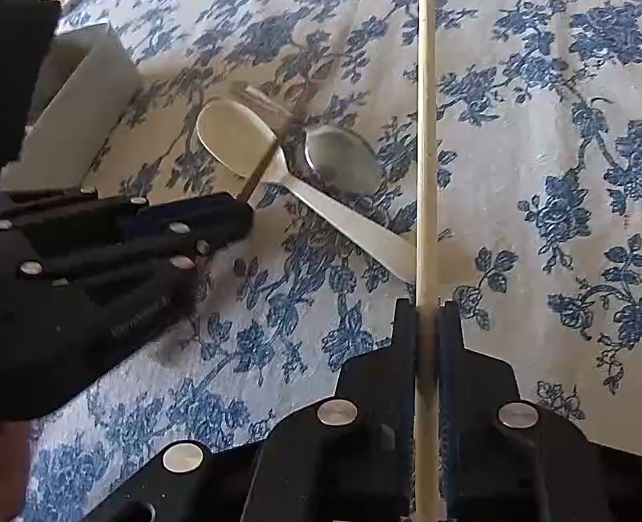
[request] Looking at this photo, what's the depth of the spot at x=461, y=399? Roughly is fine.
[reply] 0.08 m.
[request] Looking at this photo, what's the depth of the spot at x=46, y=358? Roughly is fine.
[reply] 0.11 m.
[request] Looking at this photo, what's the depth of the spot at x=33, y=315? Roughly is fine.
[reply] 0.11 m.
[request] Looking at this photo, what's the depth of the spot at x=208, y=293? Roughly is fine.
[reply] 0.22 m.
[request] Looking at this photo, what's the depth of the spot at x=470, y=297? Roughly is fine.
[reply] 0.18 m.
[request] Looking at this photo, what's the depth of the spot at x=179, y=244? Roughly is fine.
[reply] 0.18 m.
